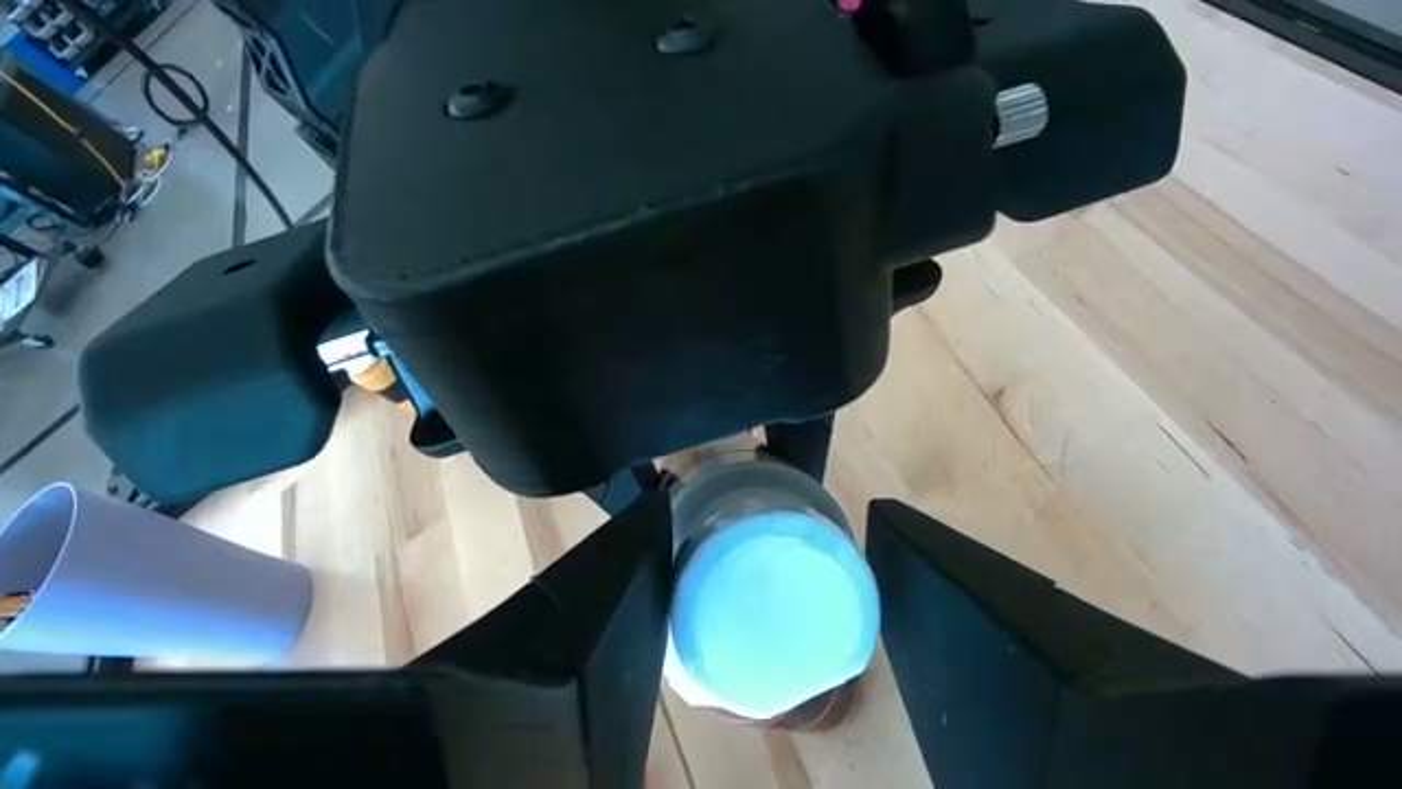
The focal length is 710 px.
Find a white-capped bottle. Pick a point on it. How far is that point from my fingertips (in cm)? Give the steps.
Where the fingertips would meet: at (773, 525), depth: about 11.0 cm
White-capped bottle: at (763, 608), depth: about 8.8 cm
Forward = object depth - fingertip depth = 8.8 - 11.0 = -2.2 cm
Right of the fingertips: about -0.3 cm
Down from the fingertips: about 0.7 cm
Straight-line distance = sqrt(forward^2 + right^2 + down^2) = sqrt((-2.2)^2 + (-0.3)^2 + 0.7^2) = 2.3 cm
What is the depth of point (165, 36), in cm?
414.6
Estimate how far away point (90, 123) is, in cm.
351.7
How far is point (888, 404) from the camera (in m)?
0.303
